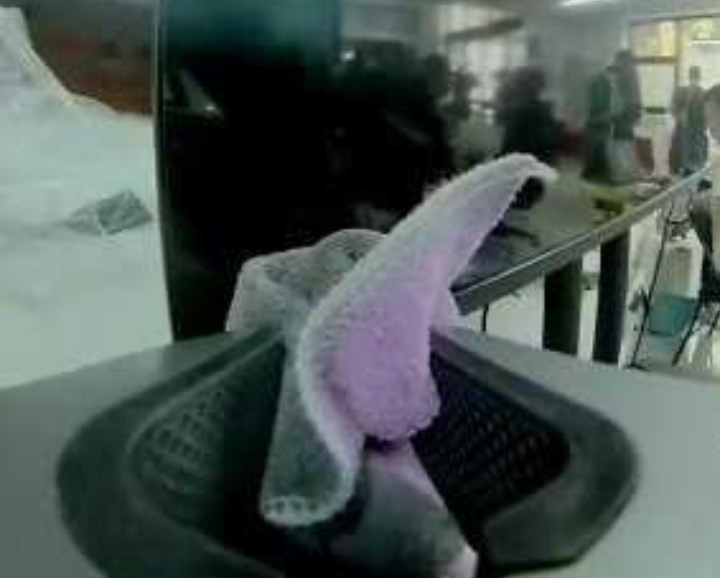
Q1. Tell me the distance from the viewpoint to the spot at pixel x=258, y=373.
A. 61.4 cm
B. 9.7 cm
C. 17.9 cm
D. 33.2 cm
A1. B

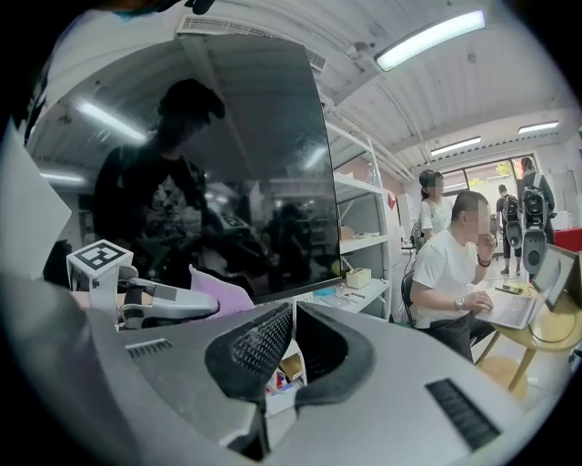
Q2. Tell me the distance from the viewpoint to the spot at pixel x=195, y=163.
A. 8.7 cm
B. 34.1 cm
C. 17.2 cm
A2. C

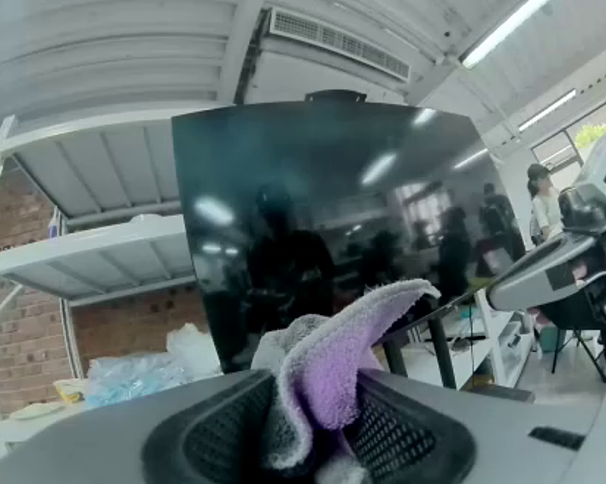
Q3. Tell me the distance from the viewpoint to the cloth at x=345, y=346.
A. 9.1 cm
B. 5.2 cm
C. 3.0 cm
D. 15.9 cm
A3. A

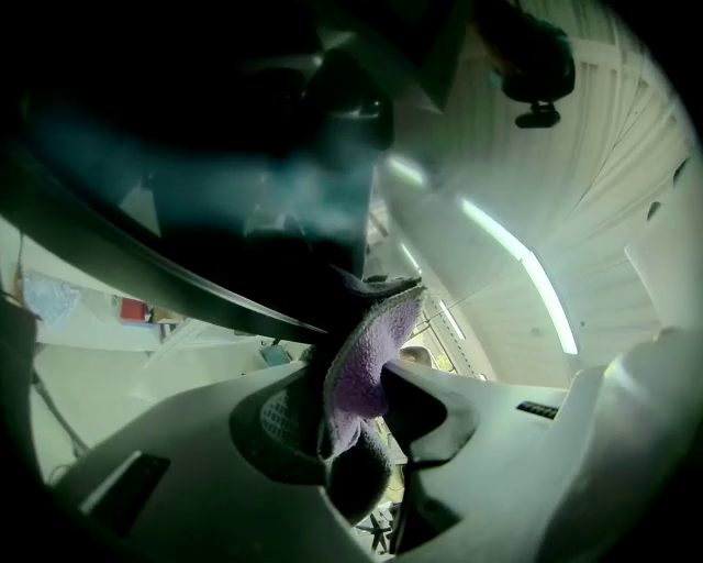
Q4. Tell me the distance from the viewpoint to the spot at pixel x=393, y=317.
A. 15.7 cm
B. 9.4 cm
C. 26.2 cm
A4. B

